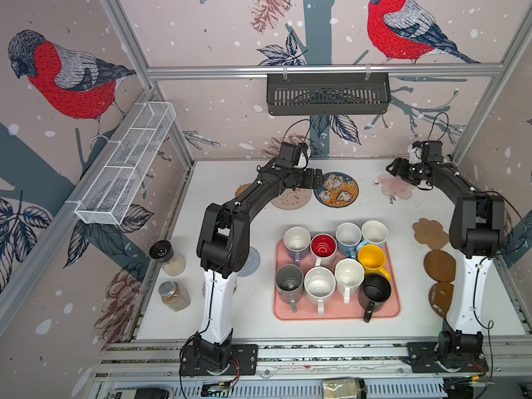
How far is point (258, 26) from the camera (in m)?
0.869
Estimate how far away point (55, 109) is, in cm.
64.1
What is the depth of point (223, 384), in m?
0.717
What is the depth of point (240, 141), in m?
1.213
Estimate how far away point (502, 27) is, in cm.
85.1
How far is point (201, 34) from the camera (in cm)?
88.7
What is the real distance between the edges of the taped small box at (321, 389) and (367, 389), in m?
0.110
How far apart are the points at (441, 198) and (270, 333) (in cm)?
61.8
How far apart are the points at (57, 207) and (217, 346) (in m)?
0.479
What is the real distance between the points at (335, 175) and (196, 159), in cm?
63.3
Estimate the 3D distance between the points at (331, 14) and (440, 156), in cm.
54.8
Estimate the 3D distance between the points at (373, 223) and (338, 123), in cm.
46.0
